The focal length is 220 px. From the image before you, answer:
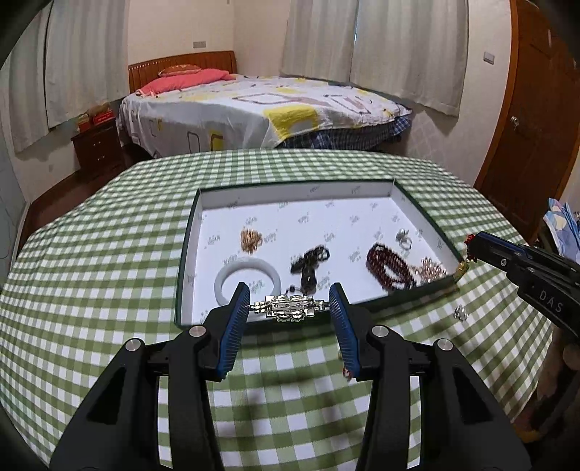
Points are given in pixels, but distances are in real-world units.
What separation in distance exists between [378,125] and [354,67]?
33.70 inches

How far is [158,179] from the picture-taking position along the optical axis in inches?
16.70

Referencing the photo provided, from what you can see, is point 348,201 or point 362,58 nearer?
point 348,201

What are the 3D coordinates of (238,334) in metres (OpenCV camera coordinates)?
(-0.023, 0.044, 0.090)

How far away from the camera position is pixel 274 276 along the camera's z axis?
0.230 meters

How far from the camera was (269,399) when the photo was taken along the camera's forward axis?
145mm

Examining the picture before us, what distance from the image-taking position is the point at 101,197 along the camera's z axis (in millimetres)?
350

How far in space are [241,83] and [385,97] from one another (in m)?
1.108

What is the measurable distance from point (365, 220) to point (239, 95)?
0.761 meters

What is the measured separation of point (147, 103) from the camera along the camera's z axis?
3.401 ft

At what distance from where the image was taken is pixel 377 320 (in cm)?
20.3

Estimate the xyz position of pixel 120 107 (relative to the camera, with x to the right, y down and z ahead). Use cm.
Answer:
(-160.3, -119.7, 140.1)

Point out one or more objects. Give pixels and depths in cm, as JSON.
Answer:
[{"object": "silver brooch", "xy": [288, 307], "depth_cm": 12.6}]

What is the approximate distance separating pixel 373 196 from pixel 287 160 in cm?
22.6

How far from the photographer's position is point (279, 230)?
0.962 feet

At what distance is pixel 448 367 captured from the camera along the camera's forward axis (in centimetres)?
5.0

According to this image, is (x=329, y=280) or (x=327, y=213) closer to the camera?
(x=329, y=280)

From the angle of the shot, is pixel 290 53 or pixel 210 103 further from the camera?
pixel 290 53
